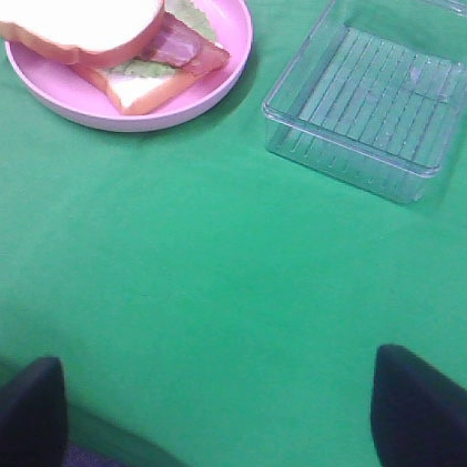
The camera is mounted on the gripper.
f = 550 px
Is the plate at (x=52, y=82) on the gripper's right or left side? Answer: Left.
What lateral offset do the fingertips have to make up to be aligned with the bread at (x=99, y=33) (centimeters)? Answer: Left: 8.0 centimeters.
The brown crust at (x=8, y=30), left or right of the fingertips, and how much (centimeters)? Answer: Left: 15.3 centimeters.
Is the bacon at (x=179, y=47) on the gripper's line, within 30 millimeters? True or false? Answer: False.
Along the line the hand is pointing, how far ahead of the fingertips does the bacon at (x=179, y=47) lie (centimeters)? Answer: 38.6 centimeters.
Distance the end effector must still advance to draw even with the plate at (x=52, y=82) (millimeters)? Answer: 389 millimeters.
